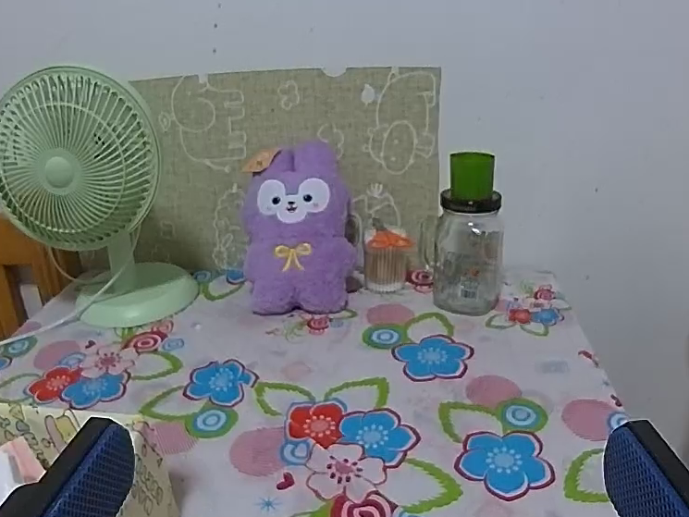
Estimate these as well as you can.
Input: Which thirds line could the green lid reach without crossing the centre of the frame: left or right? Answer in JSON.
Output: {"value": "right"}
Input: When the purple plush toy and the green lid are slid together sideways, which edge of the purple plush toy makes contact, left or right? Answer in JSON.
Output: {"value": "right"}
